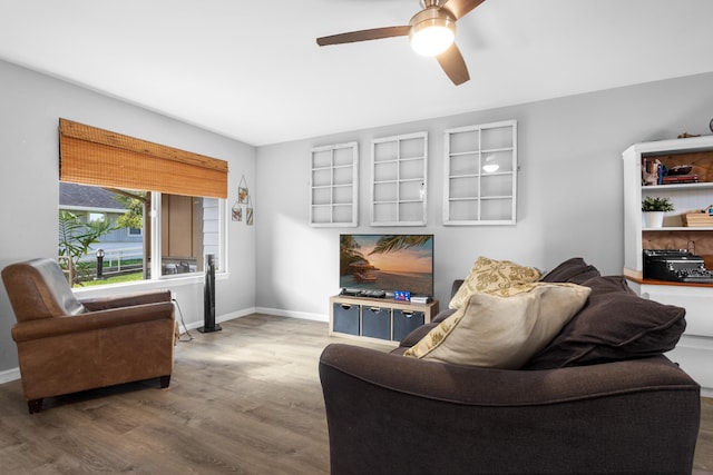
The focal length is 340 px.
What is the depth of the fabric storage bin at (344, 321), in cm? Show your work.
Opposite edges: (346, 304), (346, 334)
Real span ~ 33.6 cm
Apparent span = 334 - 304 = 30 px
Depth = focal length * real span / apparent span = 340 * 33.6 / 30 = 380.8 cm
